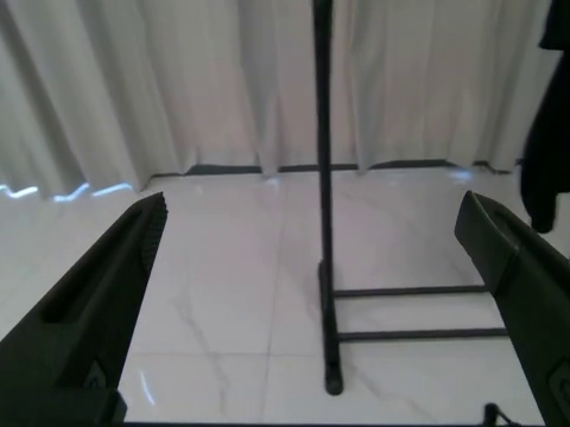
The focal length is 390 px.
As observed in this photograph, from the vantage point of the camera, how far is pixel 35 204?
1.531 metres

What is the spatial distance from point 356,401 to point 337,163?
101.7cm

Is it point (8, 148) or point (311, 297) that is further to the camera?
point (8, 148)

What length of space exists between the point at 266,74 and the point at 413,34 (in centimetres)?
53.6

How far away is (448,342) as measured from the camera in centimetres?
91.7

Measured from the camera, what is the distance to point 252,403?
0.815 m

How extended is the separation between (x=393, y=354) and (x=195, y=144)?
114.1cm

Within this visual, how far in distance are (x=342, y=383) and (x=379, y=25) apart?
1.152 metres

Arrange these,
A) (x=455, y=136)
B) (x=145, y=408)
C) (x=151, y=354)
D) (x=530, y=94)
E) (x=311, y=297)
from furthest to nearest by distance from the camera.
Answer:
(x=455, y=136)
(x=530, y=94)
(x=311, y=297)
(x=151, y=354)
(x=145, y=408)

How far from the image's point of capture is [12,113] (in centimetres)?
140.0

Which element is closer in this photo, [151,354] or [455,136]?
[151,354]

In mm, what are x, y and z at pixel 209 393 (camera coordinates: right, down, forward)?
(-165, 395, 840)

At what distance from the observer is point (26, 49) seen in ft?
4.317

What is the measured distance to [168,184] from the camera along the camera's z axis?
1566mm

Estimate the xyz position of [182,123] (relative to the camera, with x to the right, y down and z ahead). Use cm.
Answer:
(-41.7, -36.4, 156.8)

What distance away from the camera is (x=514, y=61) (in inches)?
51.52

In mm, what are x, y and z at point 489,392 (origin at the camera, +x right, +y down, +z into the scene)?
(435, 380, 814)

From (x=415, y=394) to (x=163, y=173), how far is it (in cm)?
128.3

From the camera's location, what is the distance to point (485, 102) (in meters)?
1.418

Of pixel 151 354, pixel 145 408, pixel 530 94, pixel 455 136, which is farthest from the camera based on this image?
pixel 455 136

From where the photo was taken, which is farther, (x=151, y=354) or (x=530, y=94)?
(x=530, y=94)

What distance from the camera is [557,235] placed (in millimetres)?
1208

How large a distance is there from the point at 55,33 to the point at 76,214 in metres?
0.637
